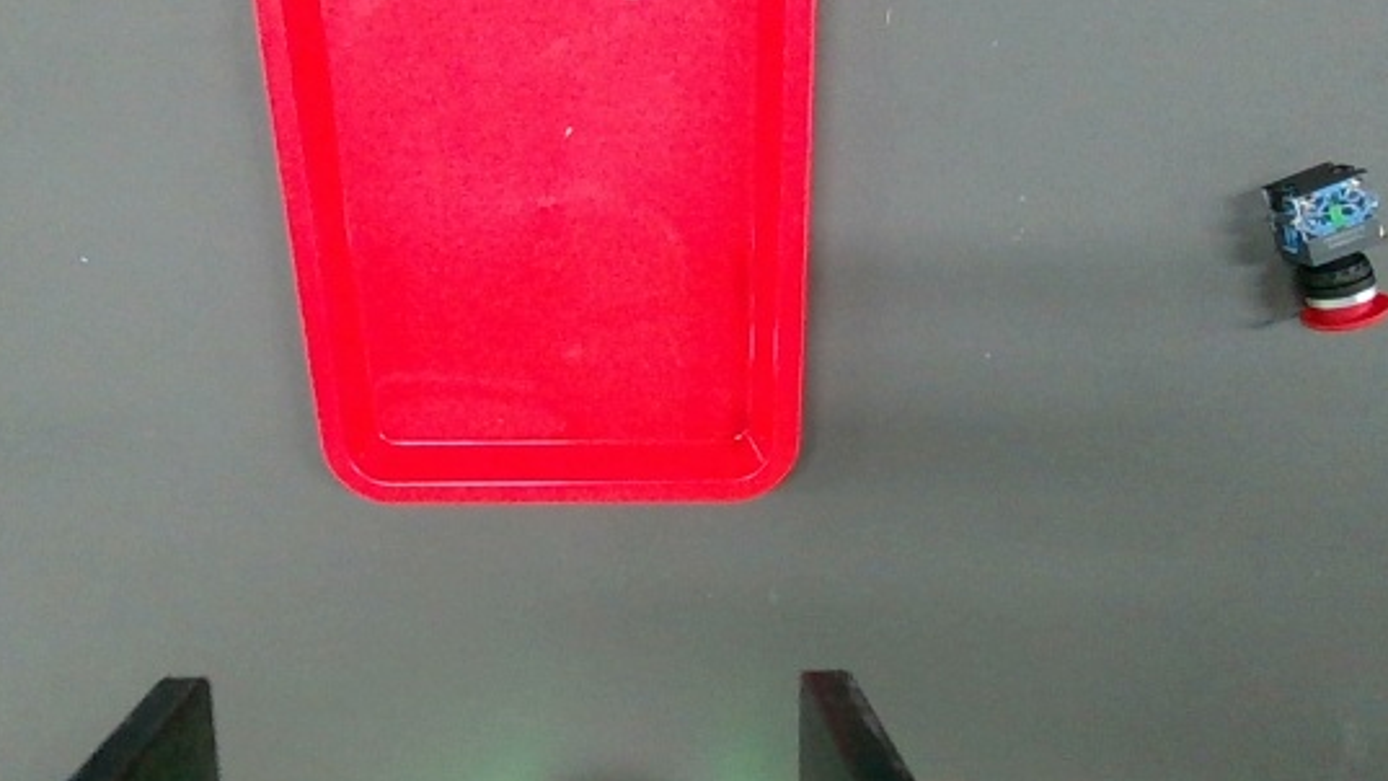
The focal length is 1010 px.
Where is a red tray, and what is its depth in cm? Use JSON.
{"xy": [541, 53], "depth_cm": 50.3}
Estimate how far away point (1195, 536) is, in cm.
57.5
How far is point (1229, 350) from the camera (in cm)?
53.4
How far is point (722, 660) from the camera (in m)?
0.632
